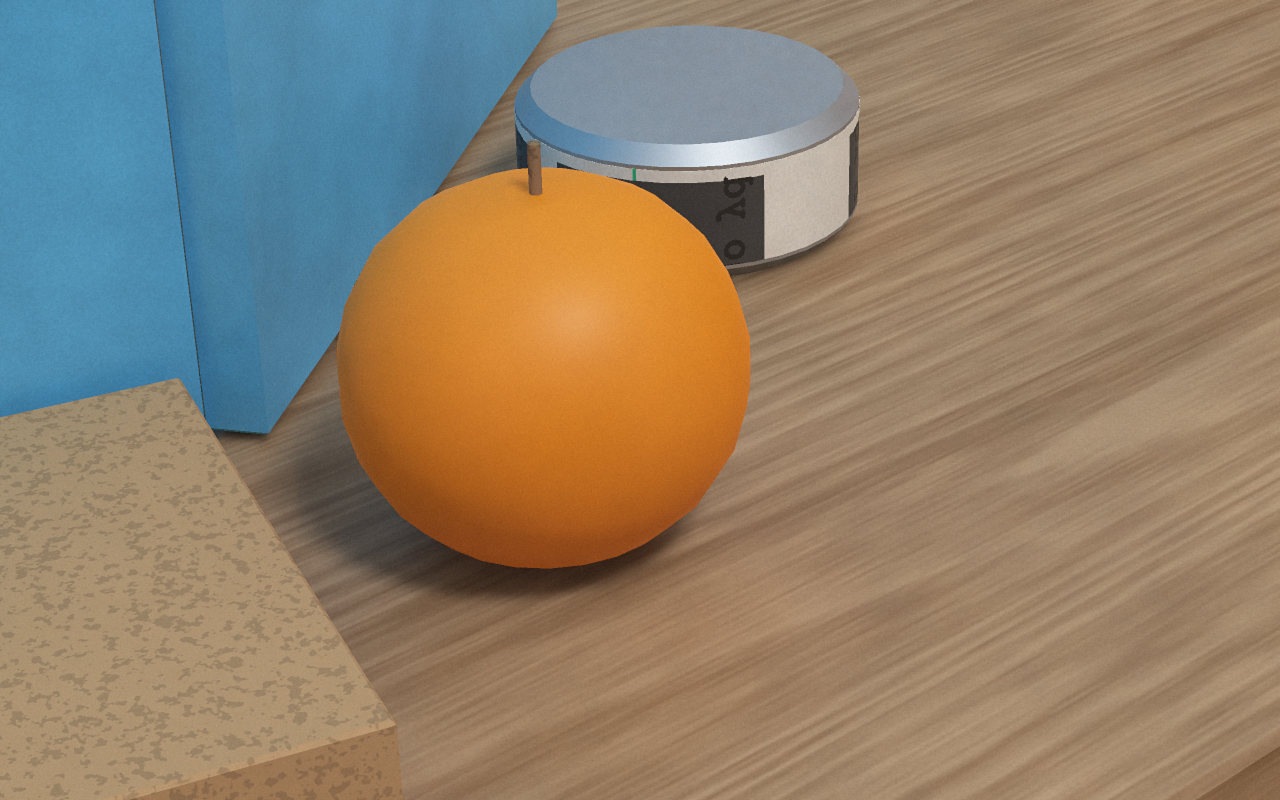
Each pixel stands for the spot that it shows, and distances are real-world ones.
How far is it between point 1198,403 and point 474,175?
209 mm

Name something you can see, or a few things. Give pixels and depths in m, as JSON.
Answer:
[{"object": "can", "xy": [707, 132], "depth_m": 0.605}]

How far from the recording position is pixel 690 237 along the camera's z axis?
488mm

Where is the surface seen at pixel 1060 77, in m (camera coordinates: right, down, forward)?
(0.118, -0.090, 0.722)

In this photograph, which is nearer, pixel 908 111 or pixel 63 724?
pixel 63 724

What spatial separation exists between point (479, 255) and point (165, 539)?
3.12 inches

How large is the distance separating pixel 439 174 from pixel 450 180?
0.011 m

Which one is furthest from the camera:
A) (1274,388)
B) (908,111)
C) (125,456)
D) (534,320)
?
(908,111)

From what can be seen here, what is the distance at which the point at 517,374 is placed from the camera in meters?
0.462

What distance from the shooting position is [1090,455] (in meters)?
0.540

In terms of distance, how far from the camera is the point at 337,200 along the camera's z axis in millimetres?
582

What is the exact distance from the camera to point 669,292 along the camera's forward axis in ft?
1.552

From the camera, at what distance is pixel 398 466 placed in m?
0.478

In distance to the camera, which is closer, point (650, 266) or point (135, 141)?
point (650, 266)

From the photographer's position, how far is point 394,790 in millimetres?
434

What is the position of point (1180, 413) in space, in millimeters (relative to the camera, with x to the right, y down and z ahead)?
(116, 3, 554)

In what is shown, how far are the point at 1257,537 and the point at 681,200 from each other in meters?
0.163

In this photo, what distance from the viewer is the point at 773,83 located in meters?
0.631
